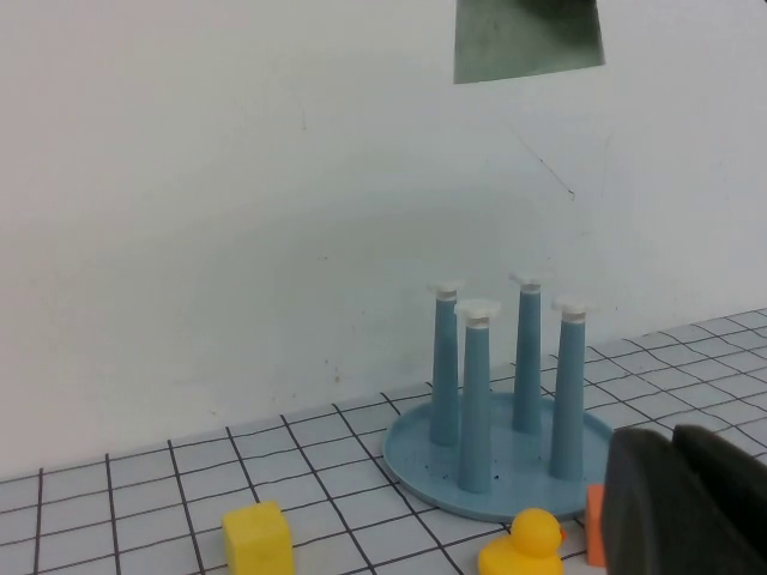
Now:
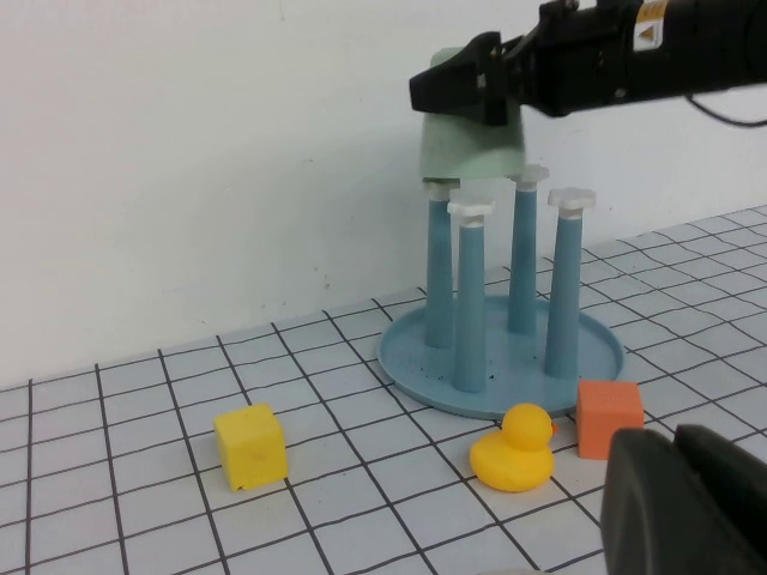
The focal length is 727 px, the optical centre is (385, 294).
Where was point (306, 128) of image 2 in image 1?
[322, 229]
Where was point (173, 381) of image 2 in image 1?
[181, 474]
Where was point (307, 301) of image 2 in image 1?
[316, 394]
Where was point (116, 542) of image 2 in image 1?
out of view
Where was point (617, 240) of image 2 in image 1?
[624, 339]
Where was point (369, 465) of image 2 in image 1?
[376, 568]
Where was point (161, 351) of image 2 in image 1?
[171, 442]
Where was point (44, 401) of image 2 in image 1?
[54, 492]
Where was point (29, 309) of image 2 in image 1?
[45, 399]
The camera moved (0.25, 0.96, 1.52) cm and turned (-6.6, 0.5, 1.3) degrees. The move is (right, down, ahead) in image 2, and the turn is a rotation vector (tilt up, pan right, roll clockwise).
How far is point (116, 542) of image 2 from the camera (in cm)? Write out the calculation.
In image 1: out of view, so can't triangulate
Estimated depth ≈ 39.6 cm
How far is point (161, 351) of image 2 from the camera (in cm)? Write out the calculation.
In image 1: (171, 442)
Lens distortion: small
Corrected for the turn = (171, 442) rotated by (6.6, -0.5, -1.3) degrees = (170, 361)
Disparity in y = 361 - 351 = 10 px
Pixels from centre = 361 - 294 = 67 px
Depth = (focal length * move down - pixels from centre * move ahead) / disparity = (727 * 0.96 - 67 * 1.52) / 10 = (697.92 - 101.84) / 10 = 596.08 / 10 = 59.6 cm
